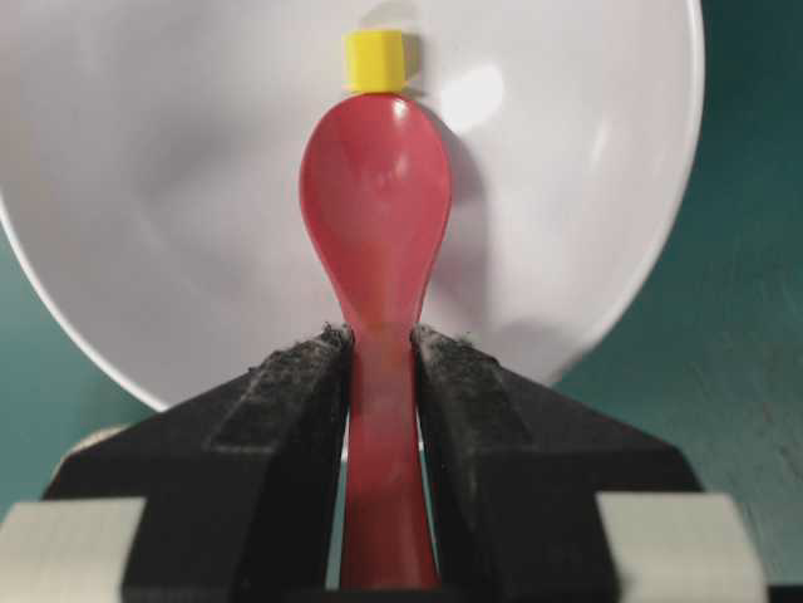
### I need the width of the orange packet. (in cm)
can't see any orange packet

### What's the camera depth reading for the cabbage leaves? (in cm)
cabbage leaves not visible

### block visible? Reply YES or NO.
YES

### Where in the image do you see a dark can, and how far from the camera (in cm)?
not in the image

